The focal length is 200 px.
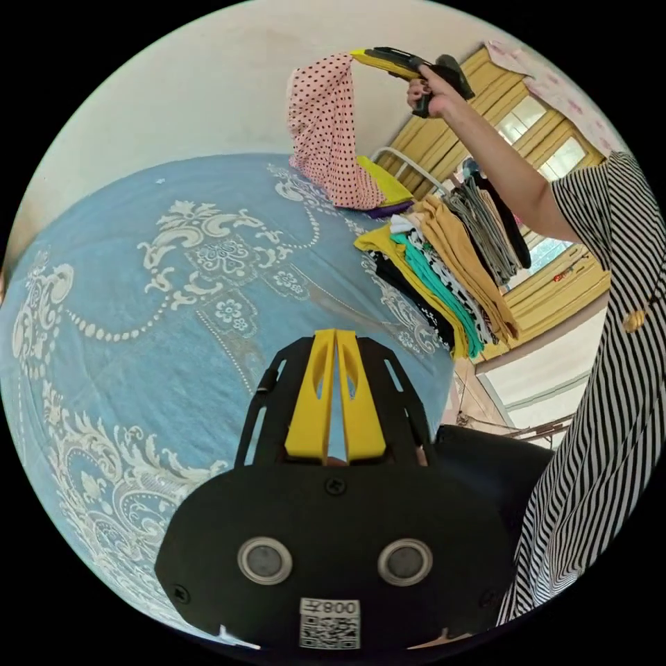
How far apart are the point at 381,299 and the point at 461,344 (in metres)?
0.317

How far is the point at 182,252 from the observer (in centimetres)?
33.4

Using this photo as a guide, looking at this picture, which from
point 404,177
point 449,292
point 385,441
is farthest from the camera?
point 404,177

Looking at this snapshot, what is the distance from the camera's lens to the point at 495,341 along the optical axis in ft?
1.661

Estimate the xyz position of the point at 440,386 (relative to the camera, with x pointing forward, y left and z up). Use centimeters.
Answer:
(51.4, -30.5, -13.7)

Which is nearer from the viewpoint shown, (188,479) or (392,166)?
(188,479)

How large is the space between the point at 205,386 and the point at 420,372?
49.4 cm

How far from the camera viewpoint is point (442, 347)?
0.598 metres

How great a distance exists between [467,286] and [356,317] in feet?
1.079

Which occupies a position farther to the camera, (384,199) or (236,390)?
(384,199)

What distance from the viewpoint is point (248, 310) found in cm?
35.9

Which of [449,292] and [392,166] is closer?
[449,292]

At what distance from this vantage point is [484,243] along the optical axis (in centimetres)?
66.1

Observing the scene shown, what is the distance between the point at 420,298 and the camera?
599 millimetres

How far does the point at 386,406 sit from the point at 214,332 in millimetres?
339

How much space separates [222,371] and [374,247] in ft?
1.762

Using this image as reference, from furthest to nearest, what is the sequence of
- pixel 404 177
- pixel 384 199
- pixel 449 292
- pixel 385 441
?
pixel 404 177
pixel 384 199
pixel 449 292
pixel 385 441

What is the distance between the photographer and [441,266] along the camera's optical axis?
1.631 ft

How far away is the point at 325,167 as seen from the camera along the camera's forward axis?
653 mm

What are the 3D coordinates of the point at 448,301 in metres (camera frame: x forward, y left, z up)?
(0.533, -0.344, 0.115)

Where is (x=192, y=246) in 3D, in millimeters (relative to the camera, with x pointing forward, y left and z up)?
(351, 332, 214)

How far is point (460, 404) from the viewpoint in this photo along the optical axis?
6.213 ft

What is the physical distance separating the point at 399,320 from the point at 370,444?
20.68 inches
